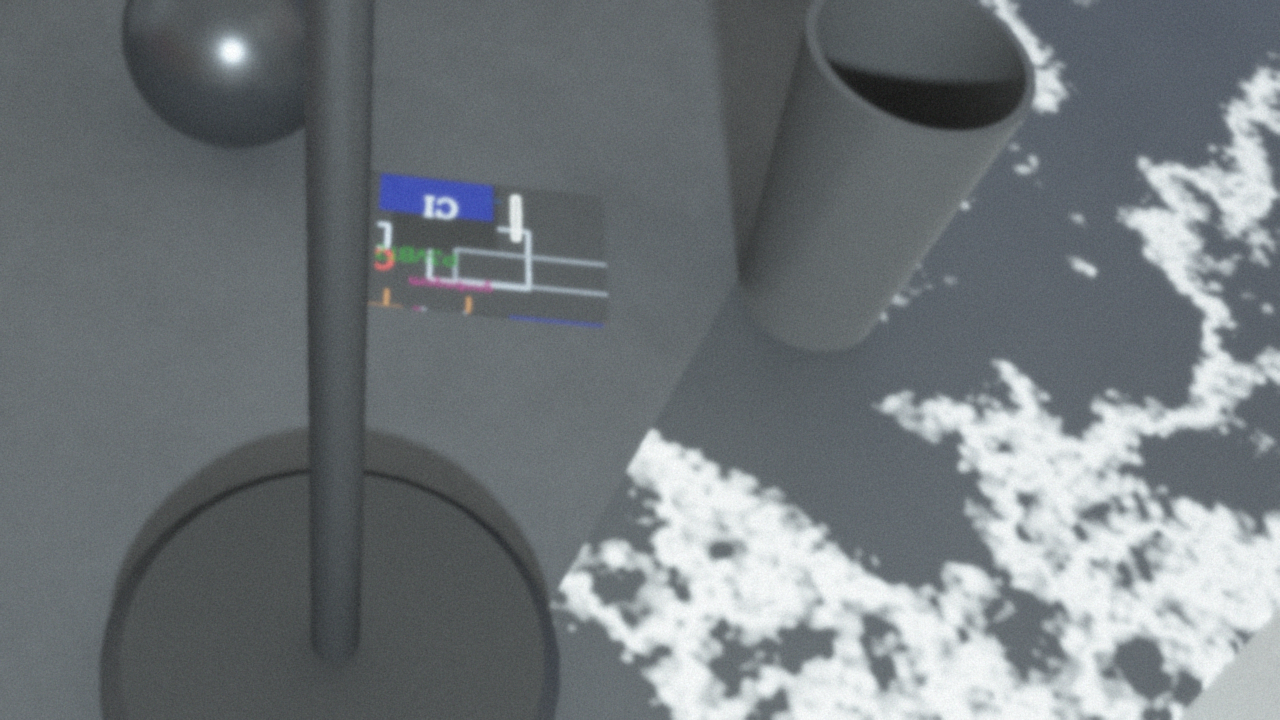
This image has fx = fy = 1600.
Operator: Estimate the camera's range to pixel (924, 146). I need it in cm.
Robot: Close to 42.7 cm.
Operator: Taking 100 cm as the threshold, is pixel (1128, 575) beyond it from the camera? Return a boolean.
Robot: false
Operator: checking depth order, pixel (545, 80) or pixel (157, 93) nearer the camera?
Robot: Pixel (157, 93) is the nearer one.
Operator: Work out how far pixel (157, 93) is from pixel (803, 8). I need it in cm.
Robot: Somewhere around 25.7 cm.
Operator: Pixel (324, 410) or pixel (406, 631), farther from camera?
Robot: I'd go with pixel (406, 631).
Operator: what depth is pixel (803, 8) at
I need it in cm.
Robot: About 61.8 cm from the camera.
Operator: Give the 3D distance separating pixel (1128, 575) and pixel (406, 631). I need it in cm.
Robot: Close to 22.3 cm.
